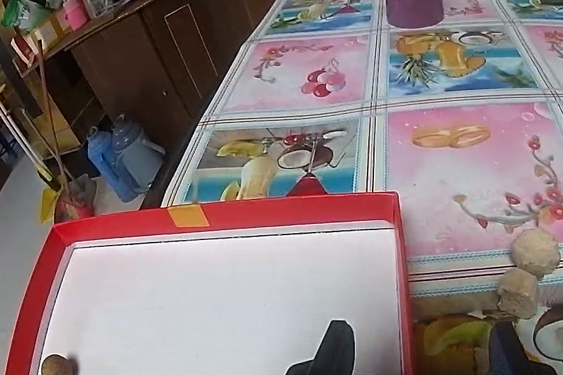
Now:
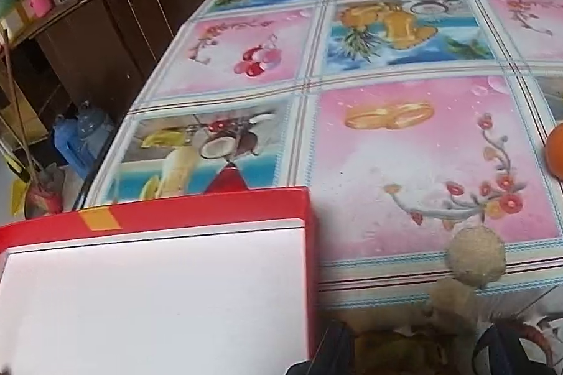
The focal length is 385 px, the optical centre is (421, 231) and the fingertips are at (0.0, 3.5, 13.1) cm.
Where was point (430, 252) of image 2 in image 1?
[495, 250]
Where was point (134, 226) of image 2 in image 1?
[223, 223]
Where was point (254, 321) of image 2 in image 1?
[347, 307]
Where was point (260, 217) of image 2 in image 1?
[351, 218]
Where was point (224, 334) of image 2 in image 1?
[318, 319]
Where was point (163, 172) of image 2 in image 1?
[242, 179]
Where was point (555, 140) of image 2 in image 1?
out of view
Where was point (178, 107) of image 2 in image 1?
[250, 121]
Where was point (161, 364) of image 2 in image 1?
[250, 348]
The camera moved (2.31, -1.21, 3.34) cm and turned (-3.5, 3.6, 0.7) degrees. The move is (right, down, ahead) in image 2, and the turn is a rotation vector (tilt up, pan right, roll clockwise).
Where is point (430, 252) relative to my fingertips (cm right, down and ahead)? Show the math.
Same point in image 1: (495, 250)
Lens distortion: small
Without the rotation = (495, 250) rotated by (3.5, -3.6, -0.7) degrees = (470, 226)
Parallax in x = 470 - 430 = 40 px
Pixels from centre = 470 - 421 = 49 px
Depth = (focal length * move right - pixels from centre * move ahead) / parallax = (385 * 2.31 - 49 * 3.34) / 40 = (889.35 - 163.66) / 40 = 725.69 / 40 = 18.1 cm
Right of the camera = (x - centre x) * depth / focal length = (430 - 421) * 18.1 / 385 = 0.4 cm
Down from the camera = (y - centre y) * depth / focal length = (252 - 231) * 18.1 / 385 = 1.0 cm
Offset = (right, down, depth) - fingertips = (0.4, 1.0, 18.1) - (0.0, 3.5, 13.1) = (0.4, -2.5, 5.0) cm
Between the fingers? no
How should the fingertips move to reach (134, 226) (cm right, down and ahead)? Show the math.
Same point in image 1: (223, 223)
Lens distortion: too large to triangulate
Depth by eye ≈ 16.0 cm
Right of the camera ≈ -15.0 cm
Down from the camera ≈ -0.3 cm
Offset = (right, down, depth) - fingertips = (-15.0, -0.3, 16.0) - (0.0, 3.5, 13.1) = (-15.0, -3.8, 2.9) cm
Between the fingers? no
